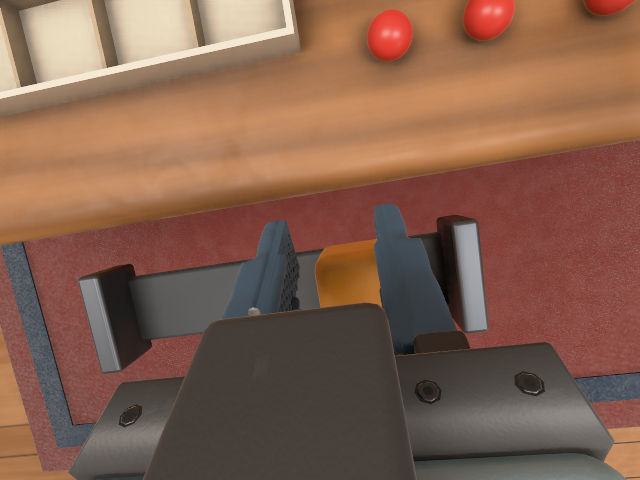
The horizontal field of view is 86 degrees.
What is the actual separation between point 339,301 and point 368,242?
0.041 m

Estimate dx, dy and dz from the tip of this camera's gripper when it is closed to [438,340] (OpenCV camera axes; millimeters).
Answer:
(22, 25, -76)

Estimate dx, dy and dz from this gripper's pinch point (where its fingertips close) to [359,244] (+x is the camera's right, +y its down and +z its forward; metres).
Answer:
(0.015, 0.003, 0.031)

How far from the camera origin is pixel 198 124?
0.245 meters

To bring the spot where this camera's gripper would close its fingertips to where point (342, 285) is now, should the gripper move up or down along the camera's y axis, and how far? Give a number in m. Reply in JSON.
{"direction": "down", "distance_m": 0.023}

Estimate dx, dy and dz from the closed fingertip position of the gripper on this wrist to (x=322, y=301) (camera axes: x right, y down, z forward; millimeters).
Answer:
(-5, 32, 13)

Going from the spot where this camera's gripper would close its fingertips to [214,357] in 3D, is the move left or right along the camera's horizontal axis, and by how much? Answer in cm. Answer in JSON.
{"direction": "left", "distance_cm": 2.3}

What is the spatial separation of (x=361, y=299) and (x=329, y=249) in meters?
0.036

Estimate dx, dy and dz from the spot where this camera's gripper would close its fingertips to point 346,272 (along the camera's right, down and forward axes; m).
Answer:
(0.006, 0.017, 0.007)

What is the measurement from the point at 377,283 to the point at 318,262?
0.101ft

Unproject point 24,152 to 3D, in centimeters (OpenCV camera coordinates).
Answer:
(-22.6, -6.7, 26.0)

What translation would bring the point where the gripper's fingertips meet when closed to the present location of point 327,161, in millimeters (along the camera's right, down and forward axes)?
(-1, -54, 82)

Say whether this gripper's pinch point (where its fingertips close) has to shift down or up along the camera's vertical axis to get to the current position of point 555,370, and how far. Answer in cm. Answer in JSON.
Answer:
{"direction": "down", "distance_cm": 2.5}

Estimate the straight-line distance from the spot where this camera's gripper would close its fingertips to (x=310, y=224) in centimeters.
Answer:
85.9

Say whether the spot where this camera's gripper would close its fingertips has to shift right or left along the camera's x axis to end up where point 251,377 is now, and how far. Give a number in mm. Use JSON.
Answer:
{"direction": "left", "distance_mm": 16}

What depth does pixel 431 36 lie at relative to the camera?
0.222 metres

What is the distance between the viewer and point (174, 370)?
112.8 cm

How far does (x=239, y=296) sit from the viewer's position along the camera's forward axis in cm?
11.3

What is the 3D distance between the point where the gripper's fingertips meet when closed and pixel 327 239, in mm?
859

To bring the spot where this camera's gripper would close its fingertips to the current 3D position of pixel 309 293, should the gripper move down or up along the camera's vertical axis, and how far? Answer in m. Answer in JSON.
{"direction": "down", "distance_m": 0.039}
